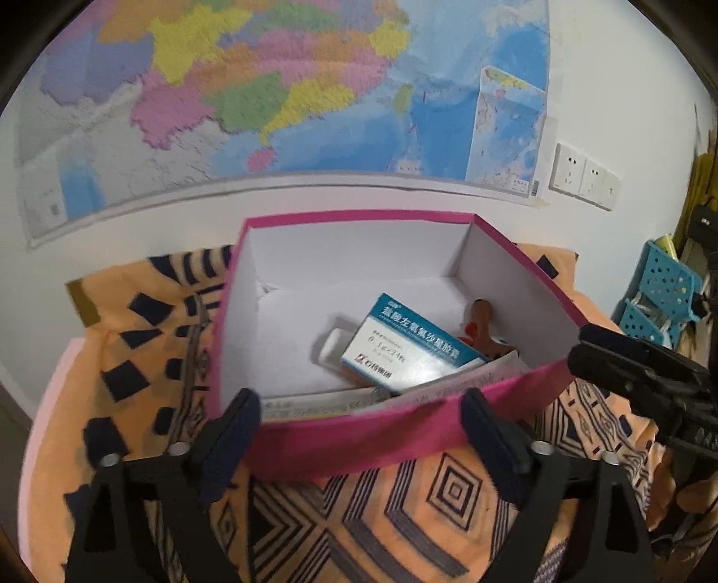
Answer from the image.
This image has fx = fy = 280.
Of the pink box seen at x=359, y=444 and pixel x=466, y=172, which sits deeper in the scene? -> pixel x=466, y=172
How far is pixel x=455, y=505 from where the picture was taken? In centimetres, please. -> approximately 16.9 centimetres
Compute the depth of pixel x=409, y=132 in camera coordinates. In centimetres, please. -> approximately 28.8 centimetres
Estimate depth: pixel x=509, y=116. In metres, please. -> approximately 0.277 metres
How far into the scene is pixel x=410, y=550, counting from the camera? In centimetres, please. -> approximately 14.1 centimetres
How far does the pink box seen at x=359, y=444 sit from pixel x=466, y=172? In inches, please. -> approximately 14.4 inches
